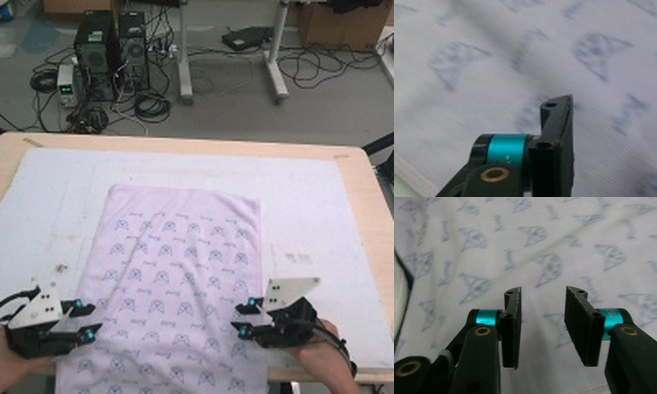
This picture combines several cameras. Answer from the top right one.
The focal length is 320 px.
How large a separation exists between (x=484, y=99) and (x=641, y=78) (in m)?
0.076

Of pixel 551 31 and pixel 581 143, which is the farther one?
pixel 551 31

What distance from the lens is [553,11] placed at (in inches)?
7.35

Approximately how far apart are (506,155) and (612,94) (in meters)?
0.079

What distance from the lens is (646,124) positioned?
13.4 cm

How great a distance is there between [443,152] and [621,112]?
3.11 inches

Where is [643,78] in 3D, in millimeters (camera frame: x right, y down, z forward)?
(57, -10, 148)

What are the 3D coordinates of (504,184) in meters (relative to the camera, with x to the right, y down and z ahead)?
(-0.004, 0.018, 0.067)

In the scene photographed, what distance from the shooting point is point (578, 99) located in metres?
0.148

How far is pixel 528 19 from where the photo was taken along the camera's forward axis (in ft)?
0.608

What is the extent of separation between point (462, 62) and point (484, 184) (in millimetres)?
115

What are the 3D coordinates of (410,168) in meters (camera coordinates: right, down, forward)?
(-0.046, 0.029, 0.143)

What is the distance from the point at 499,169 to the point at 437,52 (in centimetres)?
12.2

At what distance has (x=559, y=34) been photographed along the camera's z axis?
175 mm

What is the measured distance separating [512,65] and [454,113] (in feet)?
0.120

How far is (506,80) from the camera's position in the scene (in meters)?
0.162

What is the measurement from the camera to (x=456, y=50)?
179 millimetres

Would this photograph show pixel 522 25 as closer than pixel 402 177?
No

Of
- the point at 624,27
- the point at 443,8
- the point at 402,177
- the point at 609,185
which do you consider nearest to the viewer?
the point at 609,185

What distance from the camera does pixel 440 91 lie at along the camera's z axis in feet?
0.541

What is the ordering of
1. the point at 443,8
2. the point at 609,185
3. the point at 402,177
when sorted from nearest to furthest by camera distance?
1. the point at 609,185
2. the point at 402,177
3. the point at 443,8

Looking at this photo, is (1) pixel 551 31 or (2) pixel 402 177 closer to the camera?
(2) pixel 402 177

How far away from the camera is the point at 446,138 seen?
0.148m
